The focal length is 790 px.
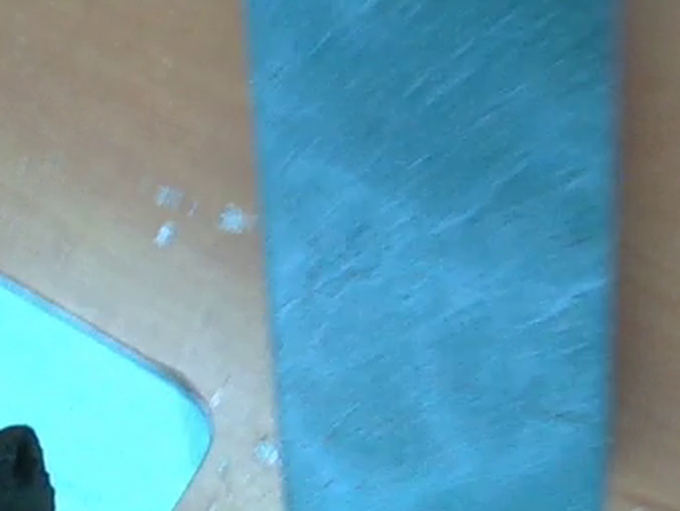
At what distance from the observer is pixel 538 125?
0.14 metres

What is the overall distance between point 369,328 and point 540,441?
1.57 inches

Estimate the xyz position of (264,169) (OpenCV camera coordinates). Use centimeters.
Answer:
(-1.4, -1.6, 14.8)

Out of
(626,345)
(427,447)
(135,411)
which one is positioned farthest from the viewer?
(135,411)

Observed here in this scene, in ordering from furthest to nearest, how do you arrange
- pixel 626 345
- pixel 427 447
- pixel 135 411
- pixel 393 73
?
pixel 135 411 > pixel 626 345 > pixel 427 447 > pixel 393 73

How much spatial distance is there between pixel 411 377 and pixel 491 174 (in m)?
0.04

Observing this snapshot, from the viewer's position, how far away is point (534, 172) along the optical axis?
5.42 inches

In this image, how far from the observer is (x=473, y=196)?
0.464 feet

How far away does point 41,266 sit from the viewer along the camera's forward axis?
199 mm

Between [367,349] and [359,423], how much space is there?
0.02 metres

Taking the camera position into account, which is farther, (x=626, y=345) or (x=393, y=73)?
(x=626, y=345)

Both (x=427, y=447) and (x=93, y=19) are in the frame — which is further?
(x=93, y=19)

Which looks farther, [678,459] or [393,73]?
[678,459]

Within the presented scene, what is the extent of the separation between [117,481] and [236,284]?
6.5cm

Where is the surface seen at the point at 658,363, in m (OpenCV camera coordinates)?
(0.073, 0.025, 0.179)

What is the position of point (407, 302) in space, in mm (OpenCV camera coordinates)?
(13, 9, 150)

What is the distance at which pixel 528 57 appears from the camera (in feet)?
0.43

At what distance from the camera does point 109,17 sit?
17.8cm

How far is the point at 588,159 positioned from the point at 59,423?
0.15 m

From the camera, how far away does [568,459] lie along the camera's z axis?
153 millimetres

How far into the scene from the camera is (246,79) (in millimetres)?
177

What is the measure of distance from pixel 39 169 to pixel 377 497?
0.11 m

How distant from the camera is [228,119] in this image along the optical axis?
0.18 metres
